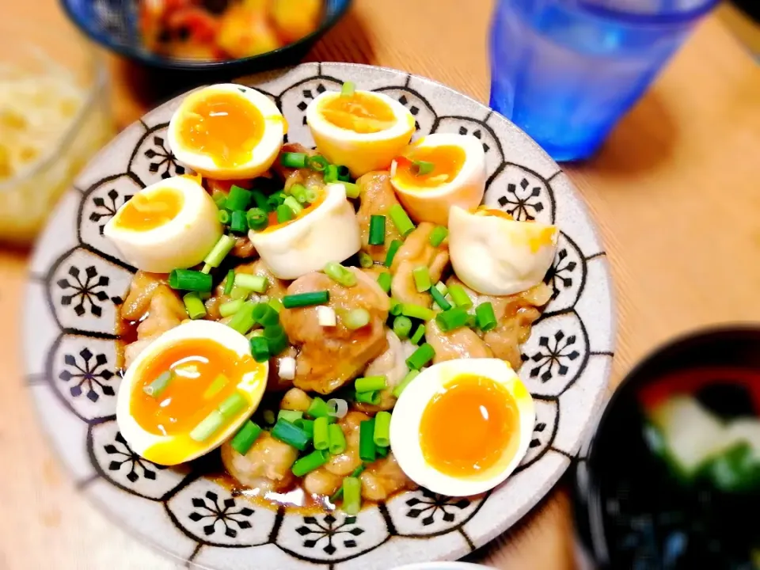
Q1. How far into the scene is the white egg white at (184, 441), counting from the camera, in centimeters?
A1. 27.7 cm

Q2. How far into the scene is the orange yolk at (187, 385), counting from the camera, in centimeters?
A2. 28.4 cm

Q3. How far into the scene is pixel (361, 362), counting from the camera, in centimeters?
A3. 29.2 cm

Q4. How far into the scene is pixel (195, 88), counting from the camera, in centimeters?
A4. 32.7 cm

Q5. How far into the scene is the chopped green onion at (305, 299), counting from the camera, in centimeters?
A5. 28.7 cm

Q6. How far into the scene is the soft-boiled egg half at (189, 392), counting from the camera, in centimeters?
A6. 28.3 cm

